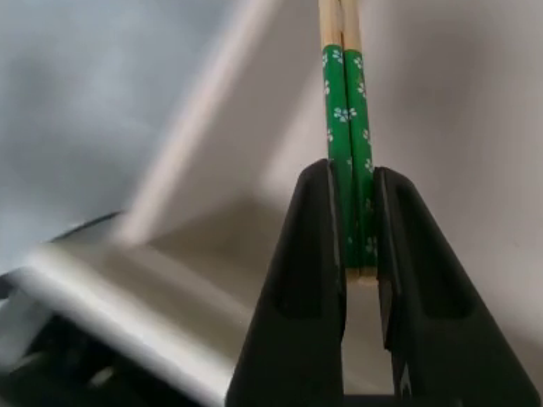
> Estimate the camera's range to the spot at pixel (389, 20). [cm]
37 centimetres
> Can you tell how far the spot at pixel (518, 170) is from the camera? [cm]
35 centimetres
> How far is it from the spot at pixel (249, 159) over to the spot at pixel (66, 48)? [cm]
74 centimetres
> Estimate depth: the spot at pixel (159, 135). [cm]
86 centimetres
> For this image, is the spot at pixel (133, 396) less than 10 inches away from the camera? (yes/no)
no
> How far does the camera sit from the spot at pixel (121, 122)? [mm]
886 millimetres
